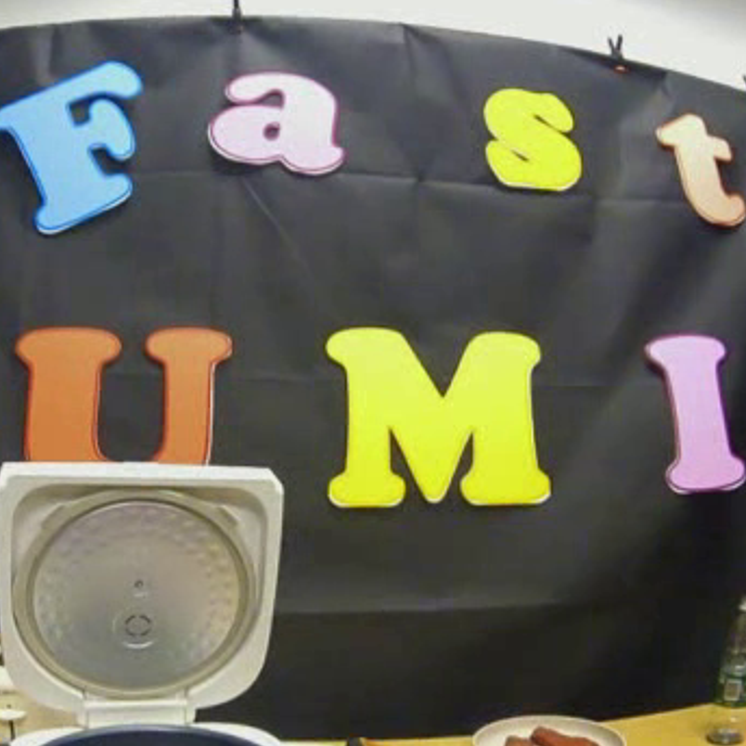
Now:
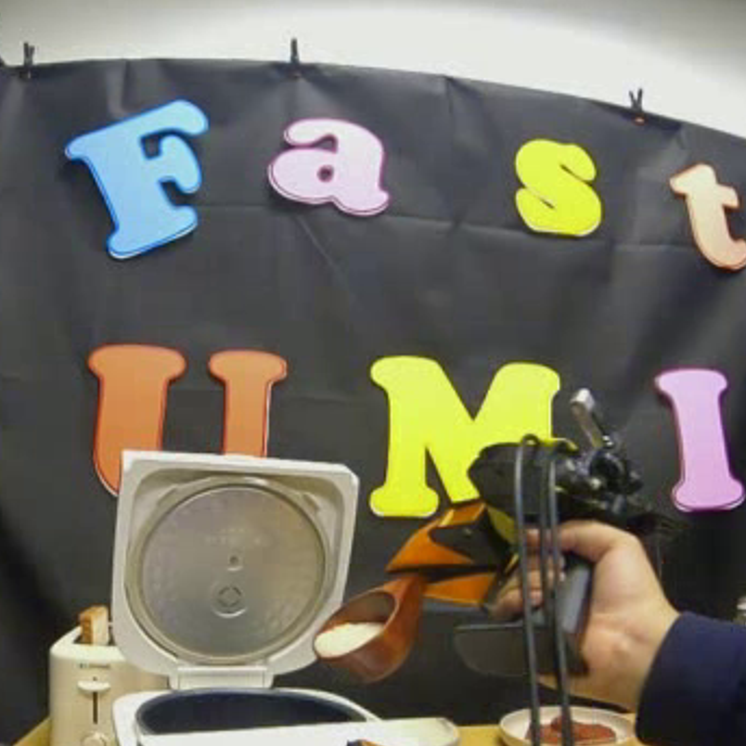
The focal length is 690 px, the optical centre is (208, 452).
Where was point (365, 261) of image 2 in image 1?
[319, 225]
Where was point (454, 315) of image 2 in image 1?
[419, 281]
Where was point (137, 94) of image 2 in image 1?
[66, 59]
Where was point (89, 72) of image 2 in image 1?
[16, 40]
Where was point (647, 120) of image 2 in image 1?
[628, 68]
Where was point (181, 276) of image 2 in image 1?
[115, 250]
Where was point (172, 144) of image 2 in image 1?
[103, 108]
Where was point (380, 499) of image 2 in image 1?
[340, 490]
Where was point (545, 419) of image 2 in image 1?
[523, 394]
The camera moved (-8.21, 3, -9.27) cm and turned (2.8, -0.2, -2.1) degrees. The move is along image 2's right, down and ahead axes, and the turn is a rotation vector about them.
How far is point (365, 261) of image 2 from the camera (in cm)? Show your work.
Same point in image 1: (319, 225)
Lens distortion: too large to triangulate
Depth ~ 112.7 cm
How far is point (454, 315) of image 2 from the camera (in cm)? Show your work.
Same point in image 1: (419, 281)
Lens distortion: too large to triangulate
Depth ~ 111.2 cm
